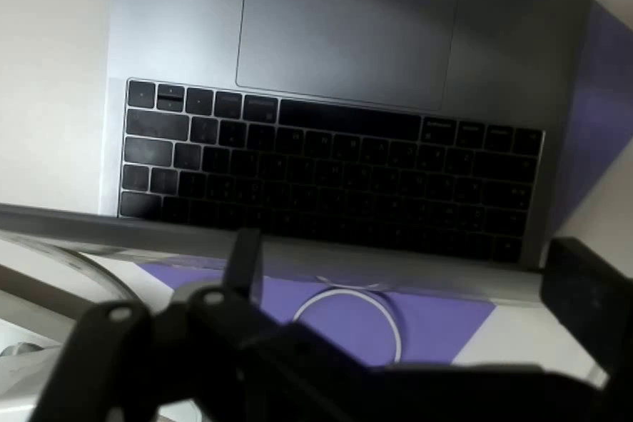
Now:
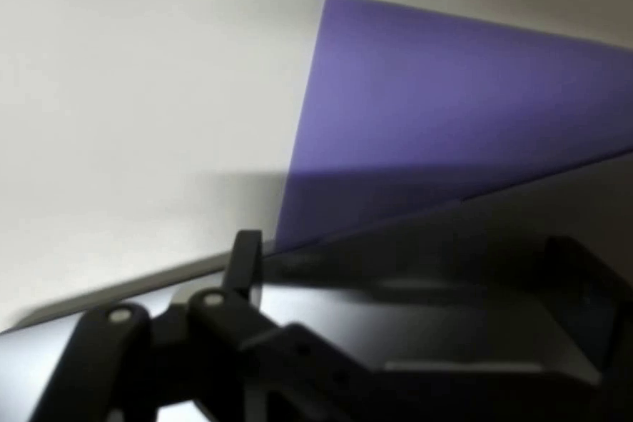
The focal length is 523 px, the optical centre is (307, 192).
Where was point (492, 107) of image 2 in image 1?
out of view
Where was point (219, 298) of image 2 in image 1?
on the gripper
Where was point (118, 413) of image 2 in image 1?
on the gripper
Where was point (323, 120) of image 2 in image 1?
out of view
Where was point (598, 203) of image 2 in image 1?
out of view
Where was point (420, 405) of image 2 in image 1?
on the gripper
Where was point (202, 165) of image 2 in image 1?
out of view
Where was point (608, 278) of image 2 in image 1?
on the gripper
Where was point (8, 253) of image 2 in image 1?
out of view
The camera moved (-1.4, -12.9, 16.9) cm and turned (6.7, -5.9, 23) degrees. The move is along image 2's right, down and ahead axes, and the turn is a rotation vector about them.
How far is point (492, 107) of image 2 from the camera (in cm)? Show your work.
In image 1: out of view, so can't triangulate
Depth by eye ≈ 18.1 cm
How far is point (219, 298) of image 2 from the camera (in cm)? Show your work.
In image 1: it moves with the camera, so can't triangulate
Depth by eye ≈ 11.5 cm
